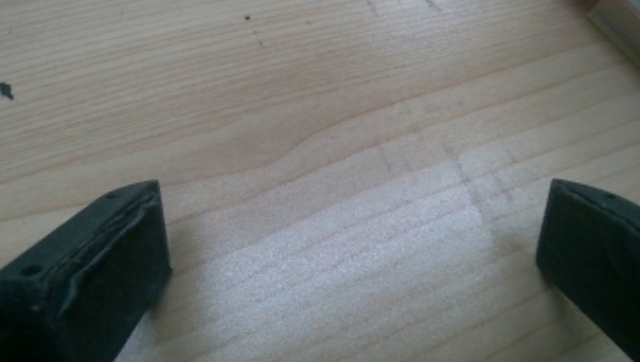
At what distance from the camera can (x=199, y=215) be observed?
103 mm

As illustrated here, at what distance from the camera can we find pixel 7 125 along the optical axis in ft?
0.377

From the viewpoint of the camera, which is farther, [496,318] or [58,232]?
[496,318]

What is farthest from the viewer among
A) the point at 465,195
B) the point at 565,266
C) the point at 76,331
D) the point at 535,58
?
the point at 535,58

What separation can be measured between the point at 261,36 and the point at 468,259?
0.096m

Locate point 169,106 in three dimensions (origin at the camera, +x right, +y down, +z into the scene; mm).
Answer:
(-47, -23, 118)

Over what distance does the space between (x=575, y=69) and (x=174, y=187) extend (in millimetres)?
132

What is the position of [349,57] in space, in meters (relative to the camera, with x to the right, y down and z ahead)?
(0.010, -0.041, 0.126)

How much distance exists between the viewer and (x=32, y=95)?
0.119 m

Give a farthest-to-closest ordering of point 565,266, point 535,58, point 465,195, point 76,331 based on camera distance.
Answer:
point 535,58
point 465,195
point 565,266
point 76,331

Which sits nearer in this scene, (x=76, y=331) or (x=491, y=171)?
(x=76, y=331)

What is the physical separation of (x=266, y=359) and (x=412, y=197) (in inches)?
2.18

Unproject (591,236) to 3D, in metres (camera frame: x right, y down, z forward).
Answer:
(0.052, 0.011, 0.073)

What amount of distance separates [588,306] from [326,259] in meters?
0.056

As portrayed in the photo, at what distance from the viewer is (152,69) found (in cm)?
12.4

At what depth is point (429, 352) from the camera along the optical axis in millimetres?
90

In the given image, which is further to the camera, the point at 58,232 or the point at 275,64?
the point at 275,64

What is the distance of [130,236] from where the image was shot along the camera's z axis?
7.0 centimetres

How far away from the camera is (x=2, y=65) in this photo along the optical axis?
12.5 cm

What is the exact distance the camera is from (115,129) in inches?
4.50

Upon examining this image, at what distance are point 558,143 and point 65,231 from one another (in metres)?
0.125

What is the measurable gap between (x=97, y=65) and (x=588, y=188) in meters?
0.143

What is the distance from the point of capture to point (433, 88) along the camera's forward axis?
0.397 feet
